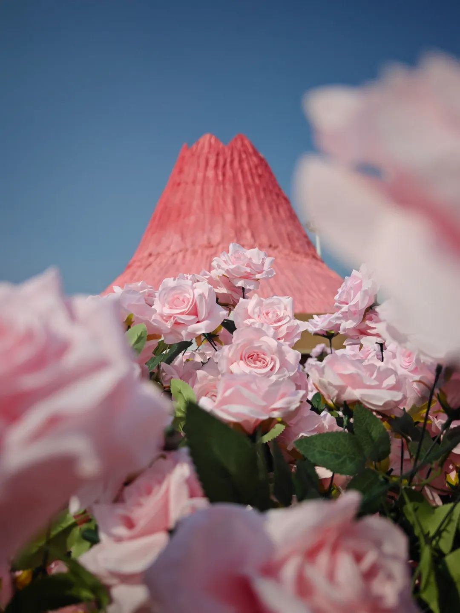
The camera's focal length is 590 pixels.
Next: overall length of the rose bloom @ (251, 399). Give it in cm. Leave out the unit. 9.5
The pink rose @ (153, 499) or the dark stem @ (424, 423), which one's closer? pink rose
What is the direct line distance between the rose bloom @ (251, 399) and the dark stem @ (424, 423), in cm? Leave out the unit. 14.9
